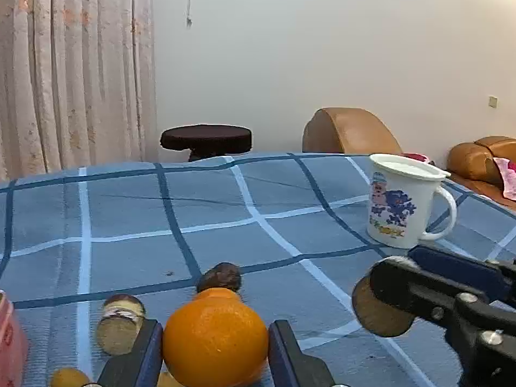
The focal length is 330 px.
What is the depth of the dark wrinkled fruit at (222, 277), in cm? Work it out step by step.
True size ≈ 3.4 cm
Endpoints: (200, 277), (242, 277)
Apparent size = 242 − 200 = 42 px
Distance = focal length × true size ÷ apparent size = 330 × 3.4 ÷ 42 = 26.7 cm
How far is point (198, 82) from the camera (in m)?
2.415
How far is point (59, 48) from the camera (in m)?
1.325
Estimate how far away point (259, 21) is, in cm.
212.0
